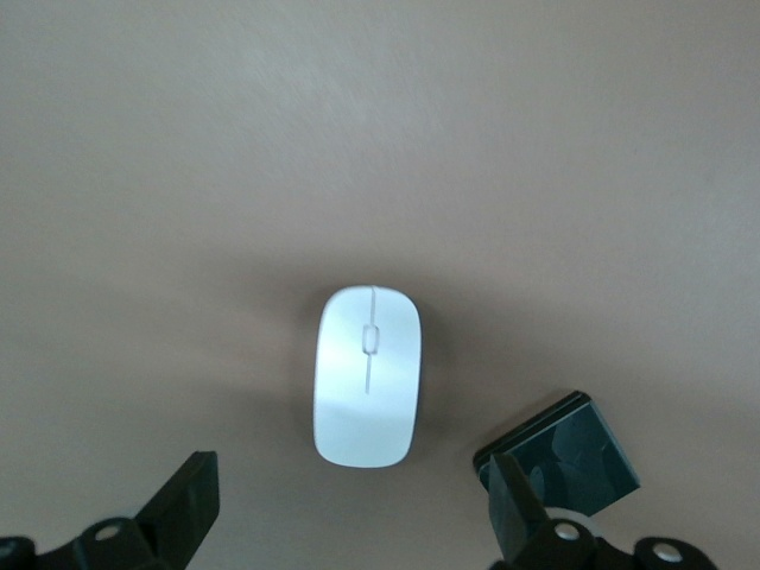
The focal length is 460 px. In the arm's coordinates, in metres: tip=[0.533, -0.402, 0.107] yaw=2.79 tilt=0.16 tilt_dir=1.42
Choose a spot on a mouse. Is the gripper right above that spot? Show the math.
Mouse: at (371, 329)
Spot straight below the gripper: (359, 359)
Offset right in the picture ≈ 0.007 m
Offset up in the picture ≈ 0.016 m
Picture right, in the arm's axes = (cos(yaw), sin(yaw)) = (cos(2.79), sin(2.79)) = (-0.939, 0.344)
Picture up, in the arm's axes = (-sin(yaw), cos(yaw)) = (-0.344, -0.939)
Move = offset right · picture right + offset up · picture up = 0.007 · (-0.939, 0.344) + 0.016 · (-0.344, -0.939) = (-0.012, -0.013) m
Goal = tip + move = (0.533, -0.402) + (-0.012, -0.013) = (0.521, -0.415) m
Distance to move = √((-0.012)² + (-0.013)²) = 0.018 m
Lined up (within 0.02 m)? 0.018 < 0.02, so yes
